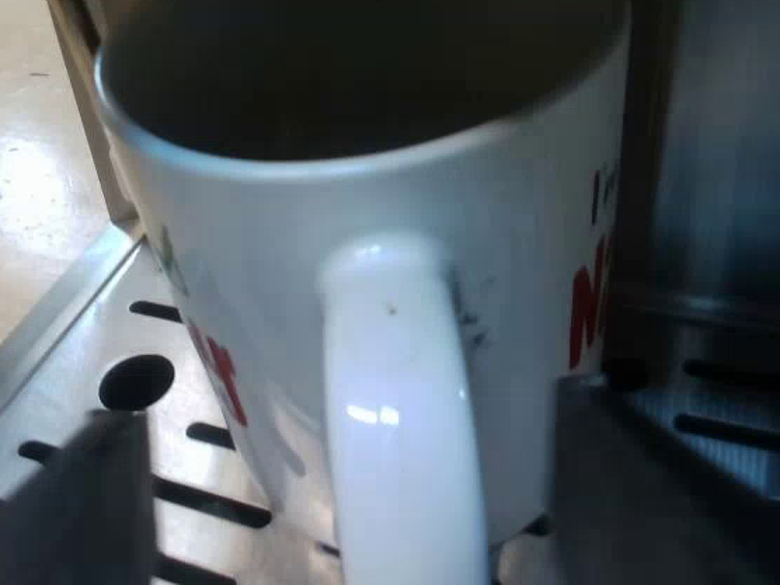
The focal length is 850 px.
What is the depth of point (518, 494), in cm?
15.9
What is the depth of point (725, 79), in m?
0.163
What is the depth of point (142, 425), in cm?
10.9
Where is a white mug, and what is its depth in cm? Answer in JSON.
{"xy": [369, 177], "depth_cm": 10.6}
